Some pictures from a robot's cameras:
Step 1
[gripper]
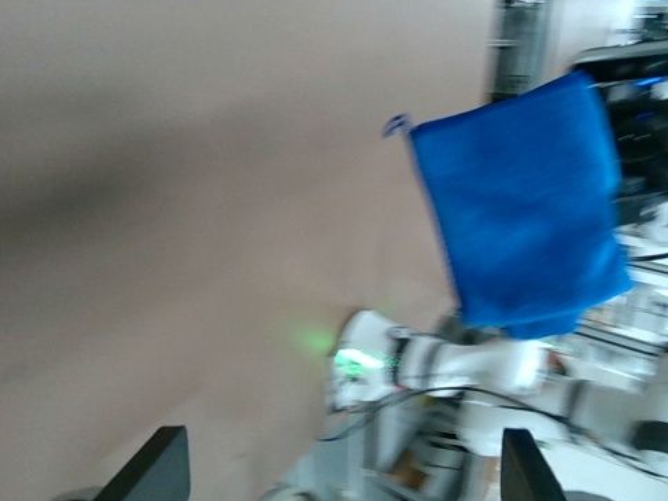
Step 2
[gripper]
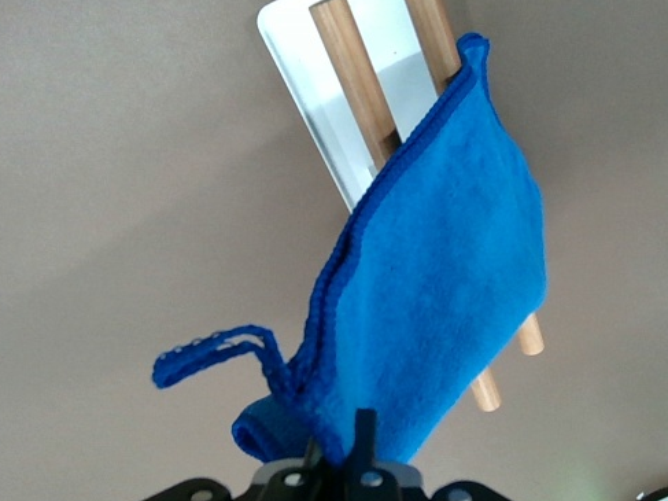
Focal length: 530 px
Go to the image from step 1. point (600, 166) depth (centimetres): 25
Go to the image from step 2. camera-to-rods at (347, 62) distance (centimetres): 21
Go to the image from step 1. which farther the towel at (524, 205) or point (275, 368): point (275, 368)
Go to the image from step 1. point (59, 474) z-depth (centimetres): 64
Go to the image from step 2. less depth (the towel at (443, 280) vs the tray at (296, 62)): towel
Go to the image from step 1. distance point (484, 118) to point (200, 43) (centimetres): 51
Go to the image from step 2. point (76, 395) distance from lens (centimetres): 43
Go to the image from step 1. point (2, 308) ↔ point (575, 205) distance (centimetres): 54
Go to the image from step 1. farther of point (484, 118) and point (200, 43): point (200, 43)
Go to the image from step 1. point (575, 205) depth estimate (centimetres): 26
